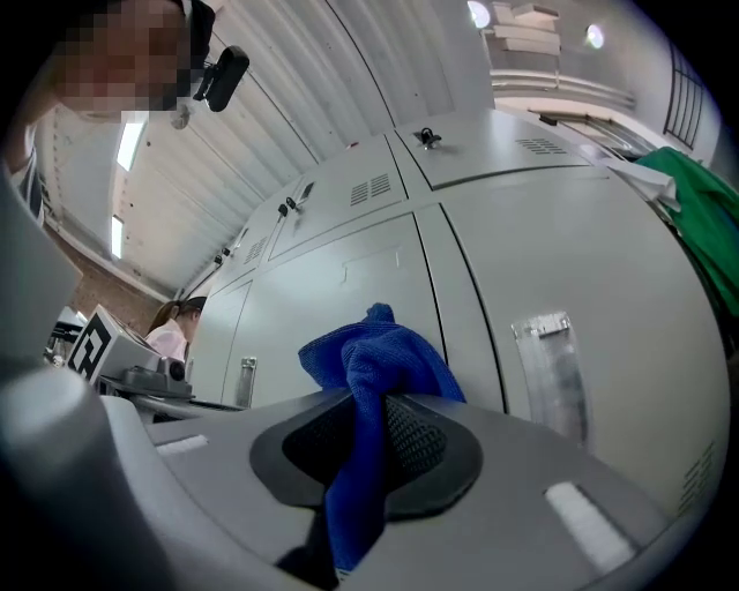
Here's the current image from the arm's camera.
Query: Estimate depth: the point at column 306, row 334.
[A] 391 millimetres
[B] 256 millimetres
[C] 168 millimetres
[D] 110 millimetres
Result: [C] 168 millimetres
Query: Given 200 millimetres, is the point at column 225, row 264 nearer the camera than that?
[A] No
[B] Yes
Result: [A] No
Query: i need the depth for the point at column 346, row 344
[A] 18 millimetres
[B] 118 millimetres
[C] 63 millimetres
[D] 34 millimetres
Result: [B] 118 millimetres
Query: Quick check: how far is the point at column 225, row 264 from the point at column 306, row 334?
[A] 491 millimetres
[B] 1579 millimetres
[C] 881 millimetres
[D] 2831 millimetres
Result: [A] 491 millimetres
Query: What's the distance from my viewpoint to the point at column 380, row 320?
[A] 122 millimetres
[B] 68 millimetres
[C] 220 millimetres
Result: [A] 122 millimetres
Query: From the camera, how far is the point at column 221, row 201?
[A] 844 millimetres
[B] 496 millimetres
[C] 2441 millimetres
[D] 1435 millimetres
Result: [D] 1435 millimetres
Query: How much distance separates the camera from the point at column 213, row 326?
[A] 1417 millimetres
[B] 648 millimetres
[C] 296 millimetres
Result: [C] 296 millimetres
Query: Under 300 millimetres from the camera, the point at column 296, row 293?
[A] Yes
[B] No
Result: [A] Yes
